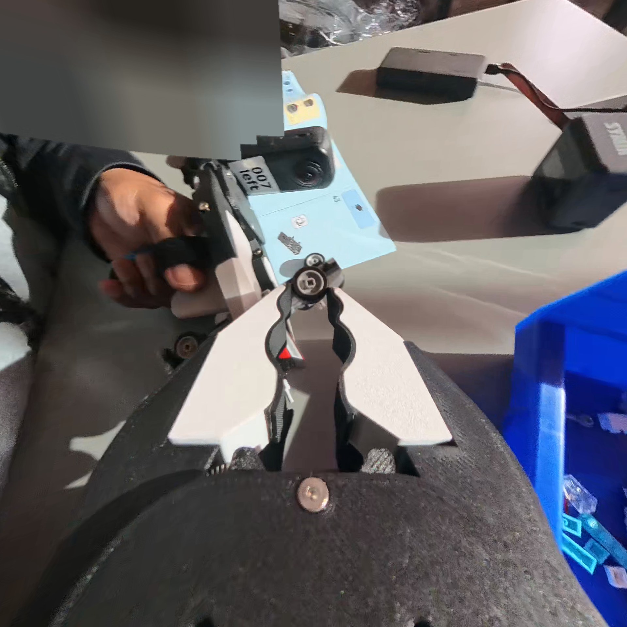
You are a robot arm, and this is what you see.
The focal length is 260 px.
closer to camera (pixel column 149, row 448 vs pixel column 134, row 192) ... Pixel column 149, row 448
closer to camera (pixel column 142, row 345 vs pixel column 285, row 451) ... Pixel column 285, row 451
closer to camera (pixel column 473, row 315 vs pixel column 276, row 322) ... Pixel column 276, row 322
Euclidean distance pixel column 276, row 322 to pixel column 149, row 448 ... 5.6 centimeters
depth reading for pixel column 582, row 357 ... 17.6 centimeters
